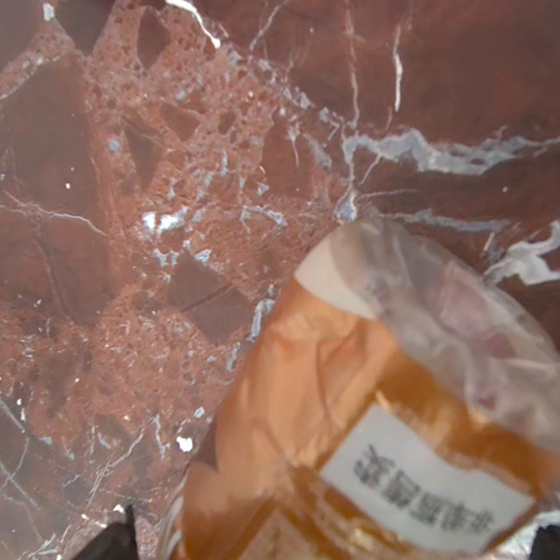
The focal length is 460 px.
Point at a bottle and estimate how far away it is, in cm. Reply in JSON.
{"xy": [391, 440], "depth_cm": 6.0}
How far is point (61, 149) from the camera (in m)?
0.17
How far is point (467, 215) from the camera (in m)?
0.12
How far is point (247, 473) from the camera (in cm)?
7.6
